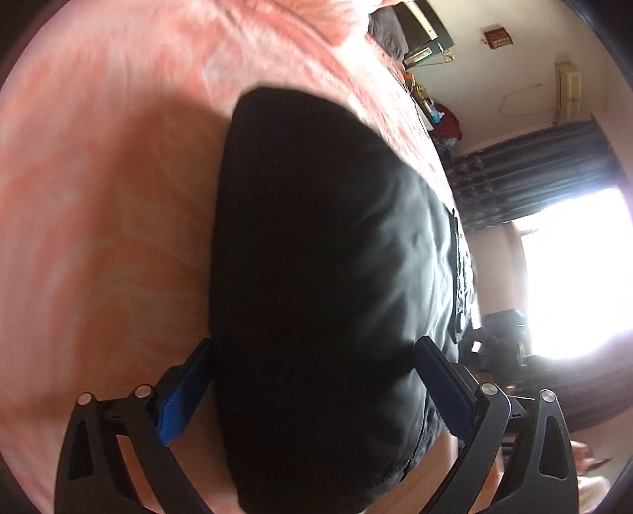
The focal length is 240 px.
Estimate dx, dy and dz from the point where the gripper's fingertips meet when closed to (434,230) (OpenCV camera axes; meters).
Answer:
(0.083, -0.061, 0.022)

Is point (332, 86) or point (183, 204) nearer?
point (183, 204)

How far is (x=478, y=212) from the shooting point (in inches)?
86.31

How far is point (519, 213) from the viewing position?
187.0 centimetres

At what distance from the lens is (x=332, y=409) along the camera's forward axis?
0.089m

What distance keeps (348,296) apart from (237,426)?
0.078 m

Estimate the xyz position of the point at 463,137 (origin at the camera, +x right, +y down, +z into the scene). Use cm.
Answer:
(171.8, -152.6, 212.9)

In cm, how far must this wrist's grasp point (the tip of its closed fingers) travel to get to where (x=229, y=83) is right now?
20.4

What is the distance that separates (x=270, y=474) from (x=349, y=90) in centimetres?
48.1

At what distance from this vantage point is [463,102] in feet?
5.443

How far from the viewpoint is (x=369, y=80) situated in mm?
493

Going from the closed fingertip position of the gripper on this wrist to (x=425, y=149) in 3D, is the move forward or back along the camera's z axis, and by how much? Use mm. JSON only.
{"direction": "forward", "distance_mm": 605}

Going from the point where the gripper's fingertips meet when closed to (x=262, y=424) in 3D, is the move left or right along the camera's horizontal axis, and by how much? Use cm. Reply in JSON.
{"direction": "left", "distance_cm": 2.3}

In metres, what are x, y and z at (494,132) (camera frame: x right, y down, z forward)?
(2.099, -1.601, 1.935)

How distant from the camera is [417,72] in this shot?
4.666 feet

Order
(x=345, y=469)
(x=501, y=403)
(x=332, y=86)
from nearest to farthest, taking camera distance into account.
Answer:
(x=501, y=403) → (x=345, y=469) → (x=332, y=86)

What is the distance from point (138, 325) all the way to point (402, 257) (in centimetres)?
13.1

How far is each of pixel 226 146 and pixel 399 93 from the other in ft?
3.445

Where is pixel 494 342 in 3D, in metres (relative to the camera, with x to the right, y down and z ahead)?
(0.258, 0.107, 0.270)

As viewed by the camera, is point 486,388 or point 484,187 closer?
point 486,388

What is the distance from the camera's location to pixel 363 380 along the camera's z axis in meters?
0.094

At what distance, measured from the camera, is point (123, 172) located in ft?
0.292

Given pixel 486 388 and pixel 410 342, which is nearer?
pixel 486 388

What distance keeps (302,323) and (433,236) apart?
0.109 m

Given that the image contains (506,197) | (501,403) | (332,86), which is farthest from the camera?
(506,197)

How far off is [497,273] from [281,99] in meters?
2.703

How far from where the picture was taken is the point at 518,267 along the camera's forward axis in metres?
1.861
